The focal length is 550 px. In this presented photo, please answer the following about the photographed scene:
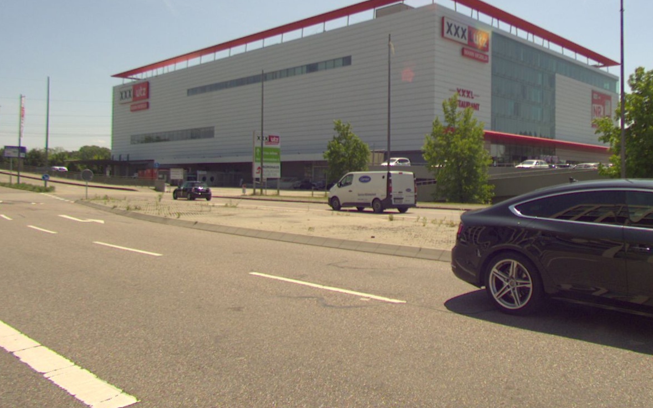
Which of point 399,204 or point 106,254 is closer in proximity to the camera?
point 106,254

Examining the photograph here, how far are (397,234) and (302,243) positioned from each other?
7.09 ft

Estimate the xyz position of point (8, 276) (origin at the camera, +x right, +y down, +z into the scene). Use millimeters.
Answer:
(-4582, 992, 8643)

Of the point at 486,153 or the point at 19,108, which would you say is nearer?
the point at 486,153

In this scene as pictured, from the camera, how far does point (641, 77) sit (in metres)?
28.8

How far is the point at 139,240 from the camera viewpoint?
1342 cm

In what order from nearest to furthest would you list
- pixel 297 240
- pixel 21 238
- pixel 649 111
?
pixel 297 240, pixel 21 238, pixel 649 111

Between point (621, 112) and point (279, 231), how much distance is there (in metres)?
24.4

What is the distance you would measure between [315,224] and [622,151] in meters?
17.8

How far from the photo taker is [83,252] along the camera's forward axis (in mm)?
11213

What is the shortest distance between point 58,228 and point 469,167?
2888 centimetres

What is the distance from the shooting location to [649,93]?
27876 millimetres

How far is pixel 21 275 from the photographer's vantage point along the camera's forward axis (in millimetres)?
8661

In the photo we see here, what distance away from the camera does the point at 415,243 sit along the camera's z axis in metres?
10.6

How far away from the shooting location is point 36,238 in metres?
14.0

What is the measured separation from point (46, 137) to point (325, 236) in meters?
55.7

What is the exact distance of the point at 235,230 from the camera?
14371mm

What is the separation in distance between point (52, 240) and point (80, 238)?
1.83 feet

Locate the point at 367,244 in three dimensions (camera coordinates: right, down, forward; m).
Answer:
(0.80, 0.76, 10.81)

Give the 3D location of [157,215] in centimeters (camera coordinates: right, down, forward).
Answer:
(-569, 37, 1959)

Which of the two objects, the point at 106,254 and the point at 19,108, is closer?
the point at 106,254

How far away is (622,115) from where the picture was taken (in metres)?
25.2

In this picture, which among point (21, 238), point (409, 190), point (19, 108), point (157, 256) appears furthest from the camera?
point (19, 108)
